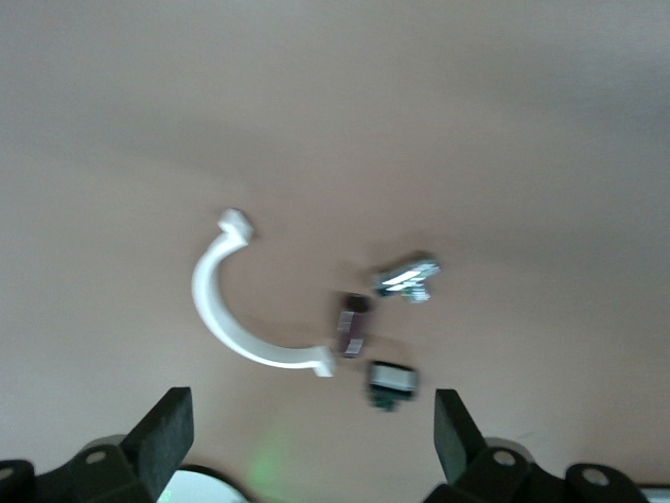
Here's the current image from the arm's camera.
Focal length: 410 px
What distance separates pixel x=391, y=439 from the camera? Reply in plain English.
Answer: Pixel x=391, y=439 appears at a camera distance of 50.9 centimetres.
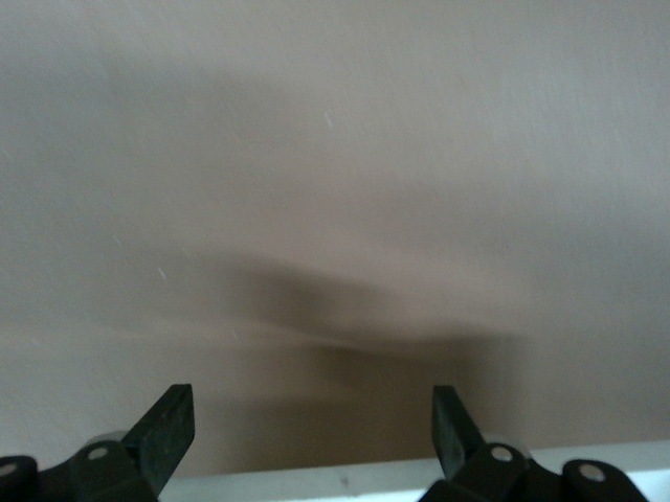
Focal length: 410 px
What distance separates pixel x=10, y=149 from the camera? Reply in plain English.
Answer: Pixel x=10, y=149 appears at a camera distance of 17.8 centimetres.
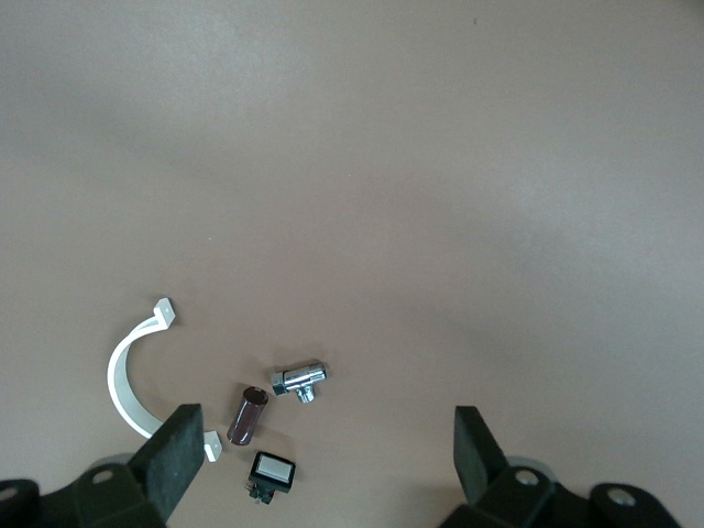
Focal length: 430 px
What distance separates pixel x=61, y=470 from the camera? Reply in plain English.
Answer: Pixel x=61, y=470 appears at a camera distance of 52.4 centimetres.
